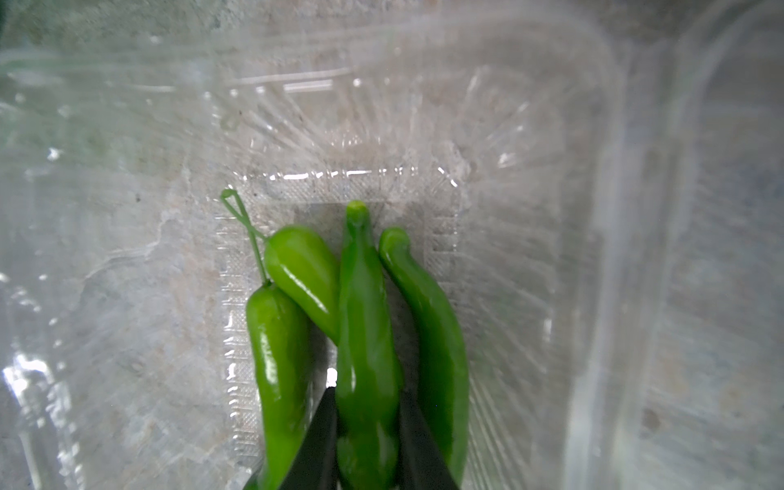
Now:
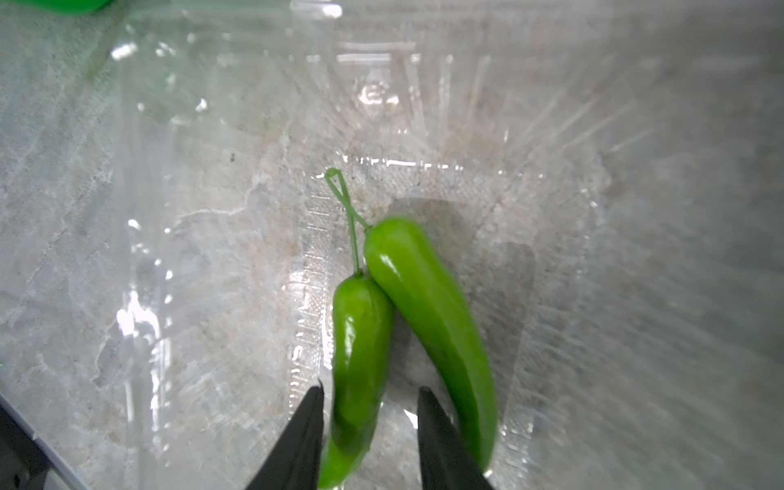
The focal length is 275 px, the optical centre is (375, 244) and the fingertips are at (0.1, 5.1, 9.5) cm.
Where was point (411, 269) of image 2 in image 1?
[307, 271]
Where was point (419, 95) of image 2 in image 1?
[301, 116]
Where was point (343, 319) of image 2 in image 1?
[257, 329]
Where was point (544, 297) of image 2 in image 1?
[438, 277]
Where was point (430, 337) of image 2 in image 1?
[331, 331]
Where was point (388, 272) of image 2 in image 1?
[285, 277]
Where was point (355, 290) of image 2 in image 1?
[263, 300]
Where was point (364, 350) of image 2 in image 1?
[279, 353]
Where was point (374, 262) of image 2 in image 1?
[274, 271]
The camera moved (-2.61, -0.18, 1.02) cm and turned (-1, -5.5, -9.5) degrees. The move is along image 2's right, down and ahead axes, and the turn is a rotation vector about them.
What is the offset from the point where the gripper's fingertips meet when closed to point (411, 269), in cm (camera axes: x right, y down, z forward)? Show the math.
In image 1: (307, 271)
Lens distortion: small
With the camera's turn undone = (307, 271) rotated by (1, 5.5, 9.5) degrees = (331, 257)
Shift in x = 331 − 411 = -80 px
Pixels from centre = 331 − 375 = -44 px
Depth = (focal length × move right − pixels from centre × move ahead) ÷ shift = (275 × (-2.61) − (-44) × 1.02) ÷ (-80) = (-717.75 − (-44.88)) ÷ (-80) = -672.87 ÷ (-80) = 8.4 cm
Right of the camera = (x − centre x) × depth ÷ focal length = (411 − 375) × 8.4 ÷ 275 = 1.1 cm
Down from the camera = (y − centre y) × depth ÷ focal length = (269 − 244) × 8.4 ÷ 275 = 0.8 cm
Offset = (right, down, depth) − fingertips = (1.1, 0.8, 8.4) − (0.1, 5.1, 9.5) = (1.0, -4.3, -1.1) cm
Between the fingers? no
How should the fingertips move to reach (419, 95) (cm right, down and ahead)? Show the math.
In image 1: (301, 116)
Lens distortion: small
With the camera's turn undone = (301, 116) rotated by (1, 5.5, 9.5) degrees = (350, 104)
Shift in x = 350 − 419 = -69 px
Pixels from centre = 350 − 375 = -25 px
Depth = (focal length × move right − pixels from centre × move ahead) ÷ shift = (275 × (-2.61) − (-25) × 1.02) ÷ (-69) = (-717.75 − (-25.5)) ÷ (-69) = -692.25 ÷ (-69) = 10.0 cm
Right of the camera ≈ 1.6 cm
Down from the camera ≈ -5.1 cm
Offset = (right, down, depth) − fingertips = (1.6, -5.1, 10.0) − (0.1, 5.1, 9.5) = (1.5, -10.2, 0.5) cm
Between the fingers? no
